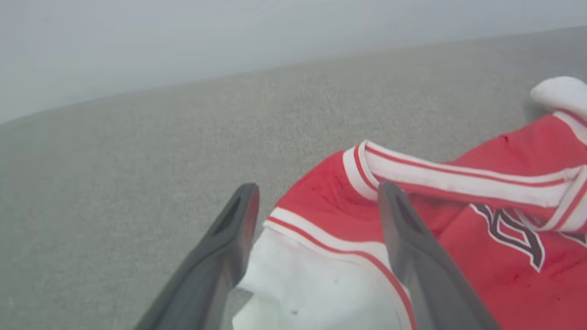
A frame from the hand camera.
### How far back from the lens is the spot at (557, 192) in mm? A rough figure will do. Reply in plain English.
Looks like 171 mm.

### How far is the spot at (474, 35) from where the picture was taken in mm? A rough figure will do. Reply in plain English.
Roughly 597 mm from the viewpoint.

### Between the spot at (242, 23) and the spot at (454, 82), which is nearer the lens? Reply in plain English.
Closer: the spot at (454, 82)

### Quick one: depth of the spot at (92, 324) in mm? A rough figure will do. Reply in plain English.
It's about 195 mm away.

### Calculate the distance from the spot at (557, 192) to the spot at (242, 23). Give it in mm. A rough figure will do. Reply in plain English.
Estimated: 513 mm.

